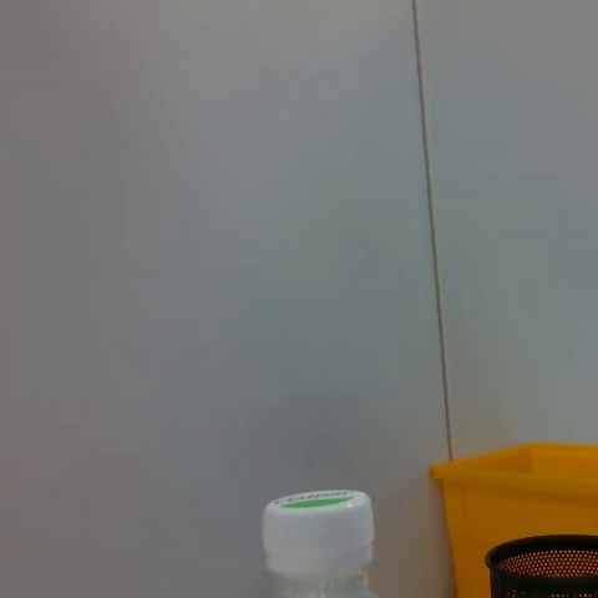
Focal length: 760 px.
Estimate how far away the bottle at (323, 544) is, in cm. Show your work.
Real size ≈ 2.8 cm
Edges: (265, 547), (372, 543)
Size in pixels = √((372 - 265)² + (547 - 543)²) = 107 px
Distance = focal length · real size / size in pixels = 760 · 2.8 / 107 = 19.9 cm
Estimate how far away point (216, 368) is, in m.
0.506
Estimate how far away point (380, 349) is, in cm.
61.5
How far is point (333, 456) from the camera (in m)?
0.570
